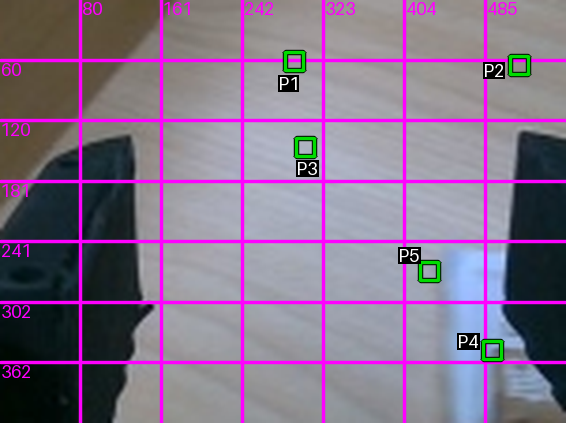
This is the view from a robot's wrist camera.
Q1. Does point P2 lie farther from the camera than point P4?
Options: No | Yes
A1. Yes

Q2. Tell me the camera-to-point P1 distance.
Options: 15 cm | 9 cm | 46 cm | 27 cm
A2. 27 cm

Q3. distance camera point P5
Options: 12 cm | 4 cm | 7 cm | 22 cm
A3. 22 cm

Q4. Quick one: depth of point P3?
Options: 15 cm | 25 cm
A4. 25 cm

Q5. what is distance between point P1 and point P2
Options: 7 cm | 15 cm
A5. 7 cm

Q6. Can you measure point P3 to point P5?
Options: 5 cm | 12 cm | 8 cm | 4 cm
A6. 5 cm

